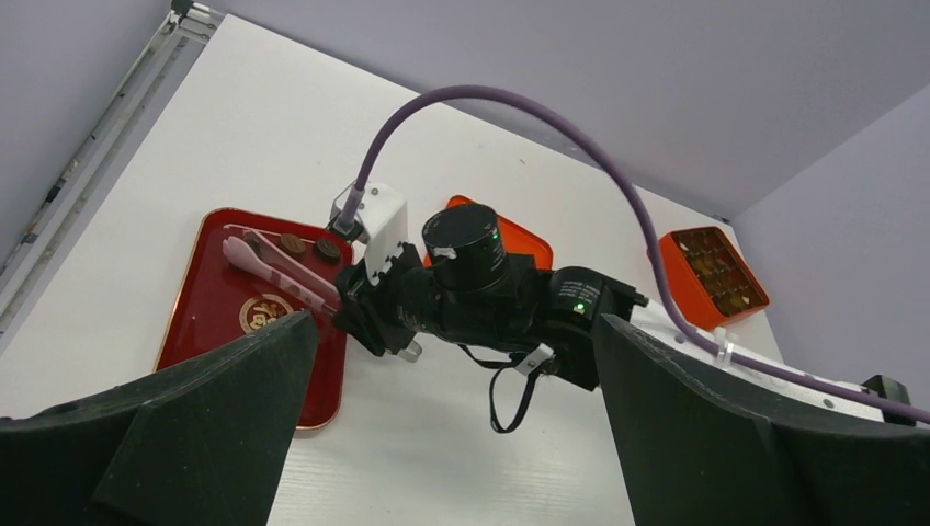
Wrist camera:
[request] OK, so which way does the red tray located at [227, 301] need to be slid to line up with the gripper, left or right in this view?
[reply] right
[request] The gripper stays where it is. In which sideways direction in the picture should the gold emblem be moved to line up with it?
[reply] right
